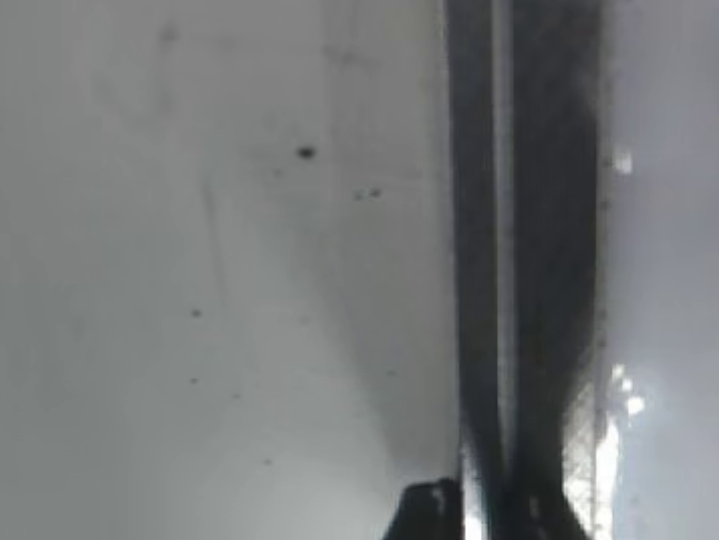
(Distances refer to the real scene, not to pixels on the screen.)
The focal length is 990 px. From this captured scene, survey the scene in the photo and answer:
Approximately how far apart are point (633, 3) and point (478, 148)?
2.2 centimetres

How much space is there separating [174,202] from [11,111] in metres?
0.019

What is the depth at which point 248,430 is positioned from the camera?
12.7 centimetres

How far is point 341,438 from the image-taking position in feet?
0.416

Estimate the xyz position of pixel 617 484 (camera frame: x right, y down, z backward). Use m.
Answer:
(0.033, 0.027, -0.123)

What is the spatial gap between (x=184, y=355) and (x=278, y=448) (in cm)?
1.9

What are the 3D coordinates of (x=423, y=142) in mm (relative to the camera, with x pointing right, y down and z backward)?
(7, -14, -111)

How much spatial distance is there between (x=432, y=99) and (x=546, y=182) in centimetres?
1.6

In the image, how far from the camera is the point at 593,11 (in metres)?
0.104

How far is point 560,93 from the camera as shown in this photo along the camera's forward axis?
107 mm

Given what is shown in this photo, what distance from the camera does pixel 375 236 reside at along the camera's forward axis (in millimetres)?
116

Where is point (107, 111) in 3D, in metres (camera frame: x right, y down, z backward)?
(-0.026, -0.016, -0.107)

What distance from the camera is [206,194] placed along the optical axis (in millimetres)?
108

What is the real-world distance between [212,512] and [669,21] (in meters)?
0.084

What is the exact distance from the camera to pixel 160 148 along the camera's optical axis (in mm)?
107

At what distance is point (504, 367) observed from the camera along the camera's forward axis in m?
0.120

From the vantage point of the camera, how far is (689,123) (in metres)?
0.107

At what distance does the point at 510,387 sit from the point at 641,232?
0.98 inches
